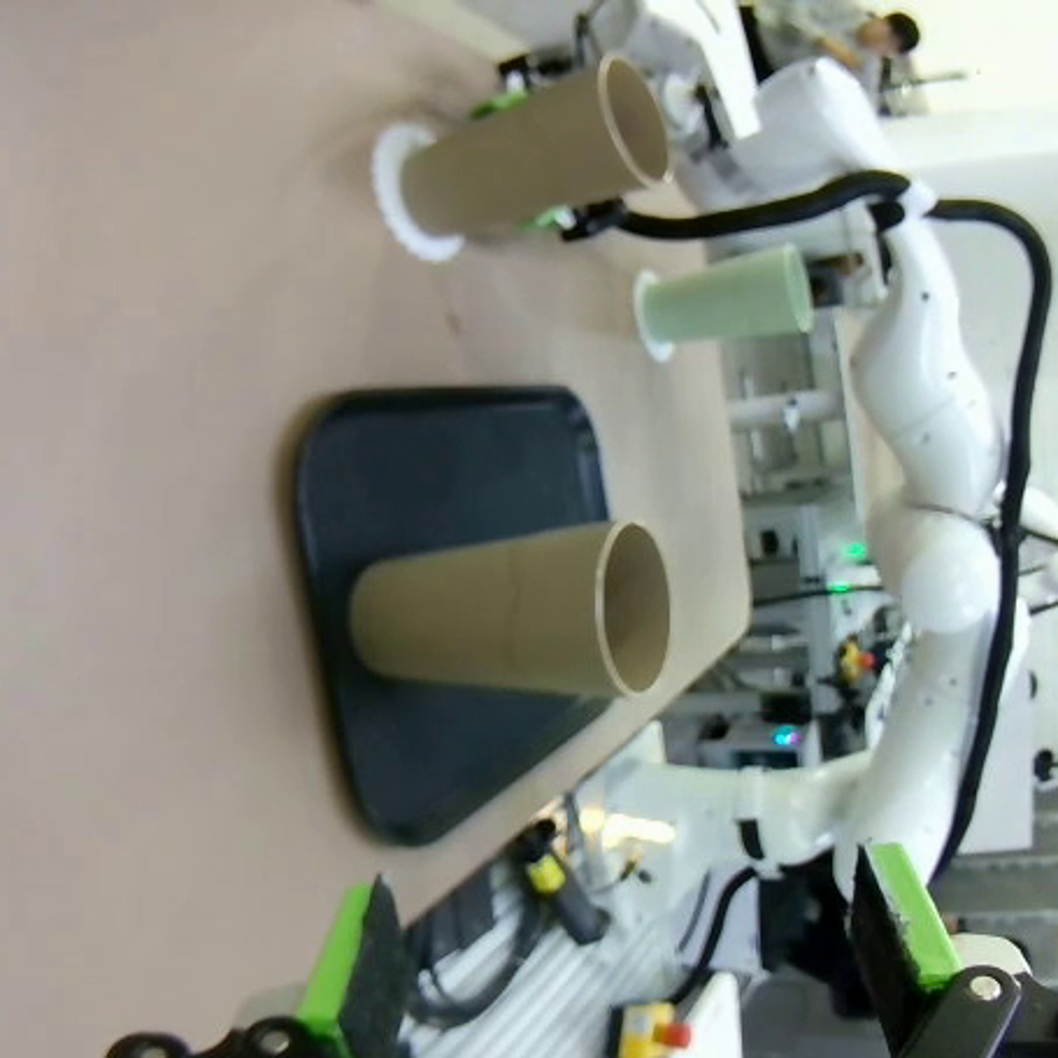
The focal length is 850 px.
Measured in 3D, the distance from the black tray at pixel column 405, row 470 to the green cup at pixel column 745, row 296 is 43.0 centimetres.
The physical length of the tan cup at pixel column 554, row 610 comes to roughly 16.9 centimetres.
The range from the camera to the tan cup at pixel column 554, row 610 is 37.2 centimetres.
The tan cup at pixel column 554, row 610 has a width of 7.0 centimetres.
